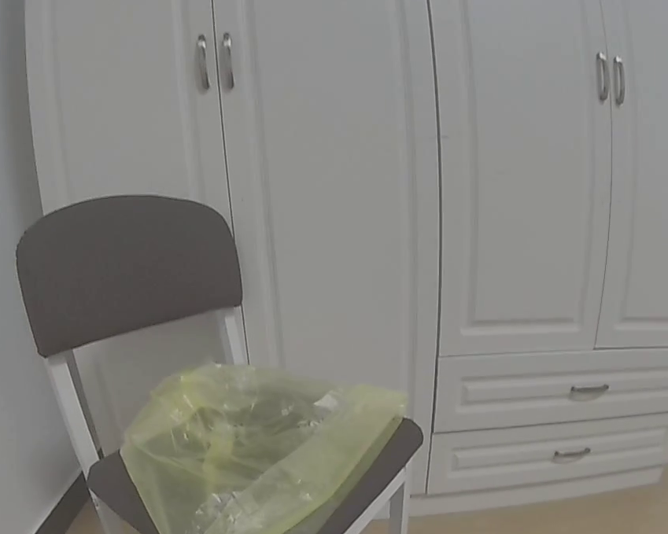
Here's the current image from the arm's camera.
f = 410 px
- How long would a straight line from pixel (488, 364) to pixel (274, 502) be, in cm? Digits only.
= 65.2
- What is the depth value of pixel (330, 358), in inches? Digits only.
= 32.7
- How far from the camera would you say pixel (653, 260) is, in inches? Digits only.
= 33.9
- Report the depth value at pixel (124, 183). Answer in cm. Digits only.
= 76.1
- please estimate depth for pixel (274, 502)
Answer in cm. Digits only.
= 33.6
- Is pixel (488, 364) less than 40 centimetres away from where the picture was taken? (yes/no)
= no
